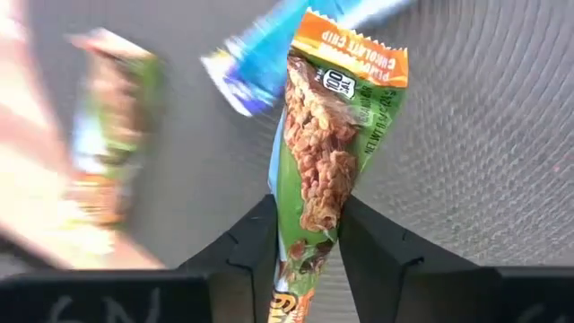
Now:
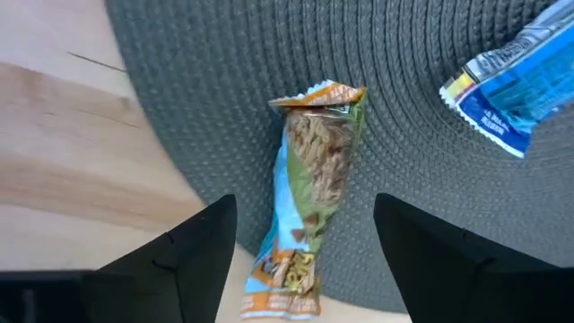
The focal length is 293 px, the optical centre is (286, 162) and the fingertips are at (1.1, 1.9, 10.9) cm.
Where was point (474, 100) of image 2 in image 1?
[229, 74]
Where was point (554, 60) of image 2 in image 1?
[269, 40]
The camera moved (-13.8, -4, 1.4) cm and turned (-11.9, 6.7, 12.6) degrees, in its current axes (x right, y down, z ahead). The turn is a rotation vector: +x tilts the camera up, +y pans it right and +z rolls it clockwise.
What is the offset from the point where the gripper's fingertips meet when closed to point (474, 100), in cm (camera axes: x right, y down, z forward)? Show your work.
Match in image 1: (229, 74)
Lens distortion: small
Corrected for the turn = (229, 74) rotated by (11.9, -6.7, -12.6) degrees = (158, 19)
Parallax in x = 158 - 474 = -316 px
Pixels from centre = 158 - 286 = -128 px
Depth = (focal length × move right - pixels from centre × move ahead) / parallax = (293 × (-13.8) - (-128) × 1.4) / (-316) = (-4043.4 - (-179.2)) / (-316) = -3864.2 / (-316) = 12.2 cm
Right of the camera ≈ 8.0 cm
Down from the camera ≈ -2.6 cm
From the fingertips = (right, down, depth) - fingertips = (8.0, -2.6, 12.2) - (1.1, 1.9, 10.9) = (6.9, -4.5, 1.3) cm
Would closing now pinch that exact spot? no
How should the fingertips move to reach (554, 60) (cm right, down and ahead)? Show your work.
Match in image 1: (269, 40)
Lens distortion: small
Corrected for the turn = (269, 40) rotated by (11.9, -6.7, -12.6) degrees = (193, -30)
Parallax in x = 193 - 554 = -361 px
Pixels from centre = 193 - 286 = -93 px
Depth = (focal length × move right - pixels from centre × move ahead) / parallax = (293 × (-13.8) - (-93) × 1.4) / (-361) = (-4043.4 - (-130.2)) / (-361) = -3913.2 / (-361) = 10.8 cm
Right of the camera = (x - centre x) × depth / focal length = (554 - 286) × 10.8 / 293 = 9.9 cm
Down from the camera = (y - centre y) × depth / focal length = (60 - 162) × 10.8 / 293 = -3.8 cm
From the fingertips = (right, down, depth) - fingertips = (9.9, -3.8, 10.8) - (1.1, 1.9, 10.9) = (8.8, -5.7, -0.1) cm
Would closing now pinch that exact spot? no
